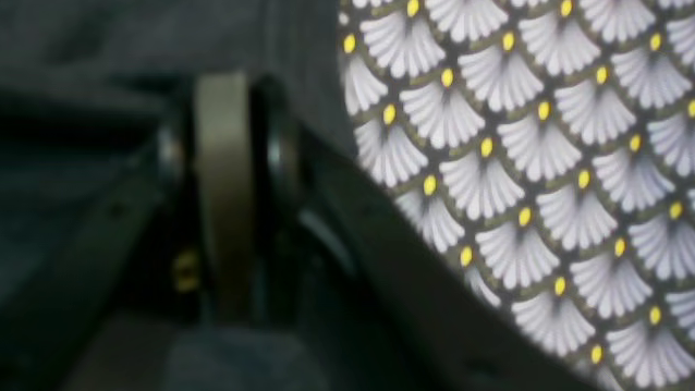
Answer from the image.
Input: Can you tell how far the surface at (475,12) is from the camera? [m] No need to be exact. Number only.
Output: 0.22
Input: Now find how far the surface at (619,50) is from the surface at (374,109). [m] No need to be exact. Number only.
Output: 0.10
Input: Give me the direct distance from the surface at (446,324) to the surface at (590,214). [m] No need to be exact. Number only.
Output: 0.19
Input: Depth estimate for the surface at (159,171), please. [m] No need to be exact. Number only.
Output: 0.09
